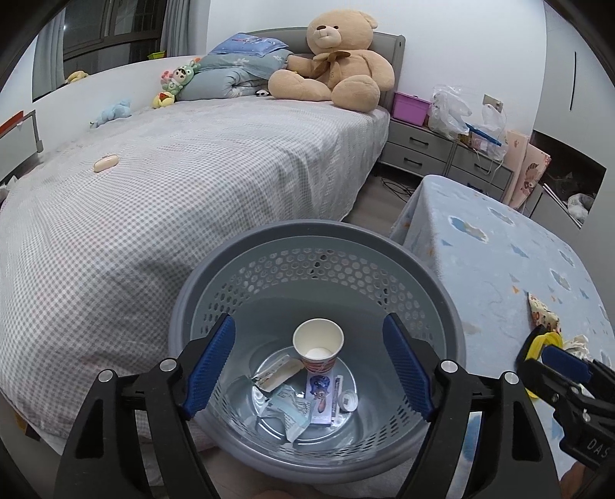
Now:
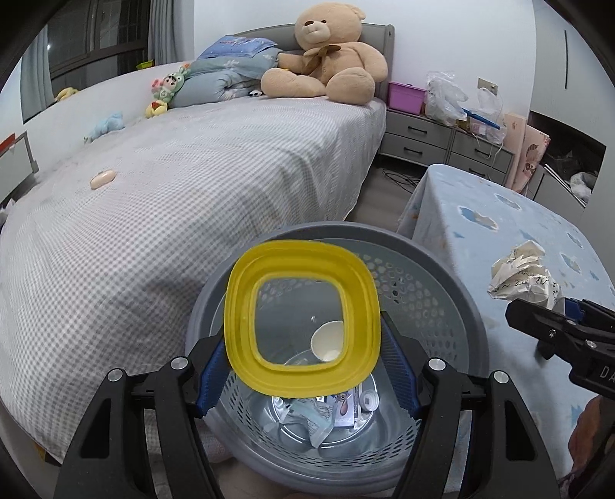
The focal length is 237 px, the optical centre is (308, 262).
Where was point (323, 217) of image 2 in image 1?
[315, 218]
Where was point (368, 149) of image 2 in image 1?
[367, 156]
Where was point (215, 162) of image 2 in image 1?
[215, 156]
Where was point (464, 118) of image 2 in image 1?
[466, 133]
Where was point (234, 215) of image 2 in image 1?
[228, 207]
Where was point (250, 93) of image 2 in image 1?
[257, 92]
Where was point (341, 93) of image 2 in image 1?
[345, 100]
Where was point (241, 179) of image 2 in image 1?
[238, 173]
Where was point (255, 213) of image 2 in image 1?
[248, 207]
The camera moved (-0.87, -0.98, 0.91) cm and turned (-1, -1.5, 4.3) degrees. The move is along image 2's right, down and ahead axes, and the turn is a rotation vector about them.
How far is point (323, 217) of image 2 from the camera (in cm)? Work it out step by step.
Same point in image 1: (315, 218)
Lens distortion: small
With the camera's turn undone = (315, 218) rotated by (1, 1.5, -4.3) degrees = (318, 213)
Parallax in x = 318 - 323 = -5 px, too small to triangulate
Depth by eye ~ 56.5 cm
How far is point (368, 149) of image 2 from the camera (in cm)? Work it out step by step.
Same point in image 1: (367, 156)
Lens distortion: too large to triangulate
Depth by eye ~ 92.2 cm
